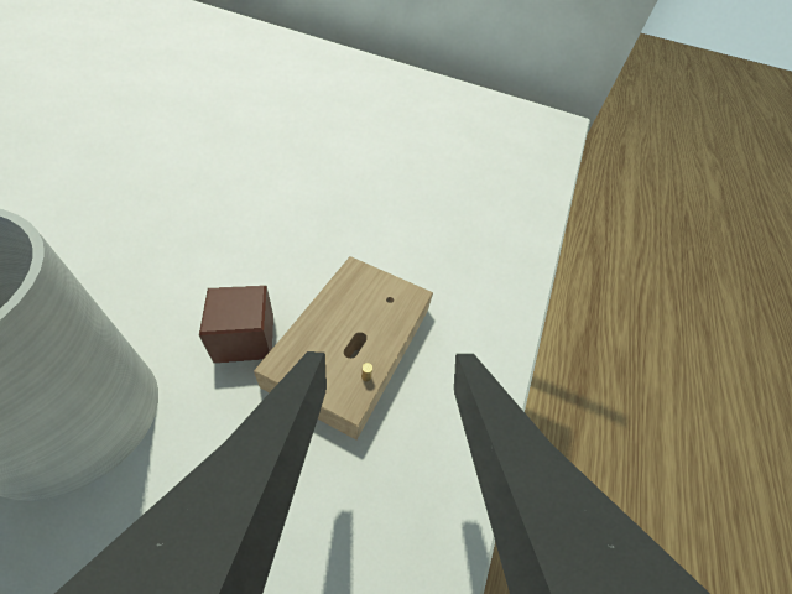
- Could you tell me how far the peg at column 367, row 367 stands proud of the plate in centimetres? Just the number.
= 1.0
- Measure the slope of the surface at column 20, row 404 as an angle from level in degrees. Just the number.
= 90
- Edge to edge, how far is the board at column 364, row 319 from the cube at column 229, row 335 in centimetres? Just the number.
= 0.5
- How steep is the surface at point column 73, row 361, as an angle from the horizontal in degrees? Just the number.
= 90
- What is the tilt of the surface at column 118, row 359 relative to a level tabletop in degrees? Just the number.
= 90
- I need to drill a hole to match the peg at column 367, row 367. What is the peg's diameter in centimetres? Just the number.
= 0.5
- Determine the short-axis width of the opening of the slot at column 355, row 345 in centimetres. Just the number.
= 0.8
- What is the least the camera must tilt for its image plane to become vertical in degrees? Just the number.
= 51
